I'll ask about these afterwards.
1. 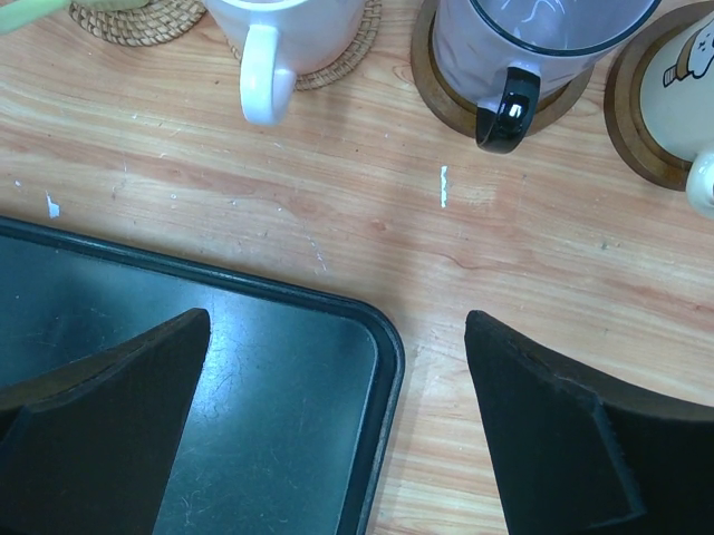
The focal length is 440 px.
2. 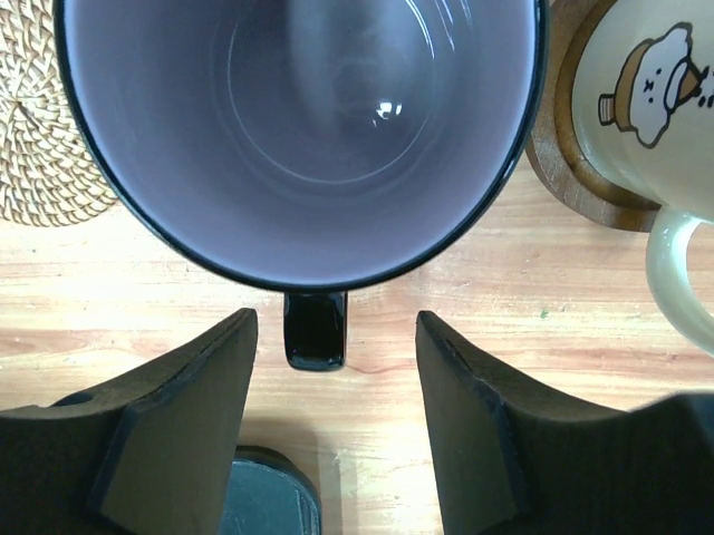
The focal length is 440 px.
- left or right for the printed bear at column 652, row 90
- Right.
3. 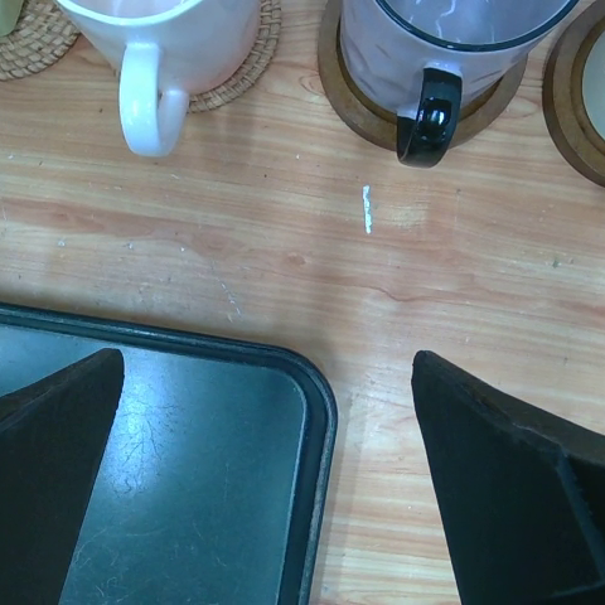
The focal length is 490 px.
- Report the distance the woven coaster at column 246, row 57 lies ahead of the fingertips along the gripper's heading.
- 6.9 in.
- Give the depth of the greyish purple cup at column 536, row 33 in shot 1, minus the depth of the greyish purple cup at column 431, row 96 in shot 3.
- 2.8 in.
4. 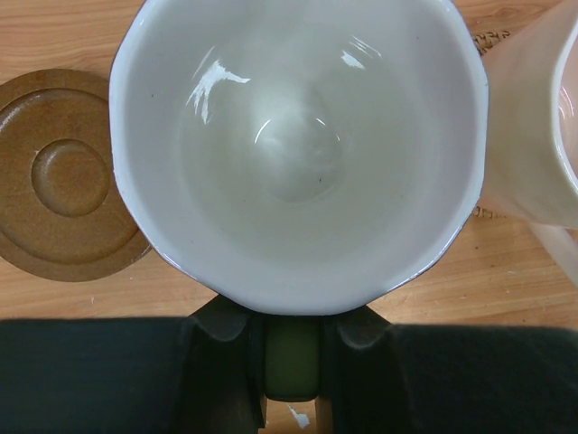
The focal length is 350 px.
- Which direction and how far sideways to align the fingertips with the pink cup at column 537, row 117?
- Right 2.9 in.
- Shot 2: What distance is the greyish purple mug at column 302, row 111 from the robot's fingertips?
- 3.0 in.
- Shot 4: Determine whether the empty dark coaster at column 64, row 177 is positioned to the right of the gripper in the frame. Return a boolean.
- False
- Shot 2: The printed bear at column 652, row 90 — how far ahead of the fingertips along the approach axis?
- 1.0 in.
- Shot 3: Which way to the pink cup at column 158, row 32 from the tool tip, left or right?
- Left.
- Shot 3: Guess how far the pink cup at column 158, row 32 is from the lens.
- 7.1 in.
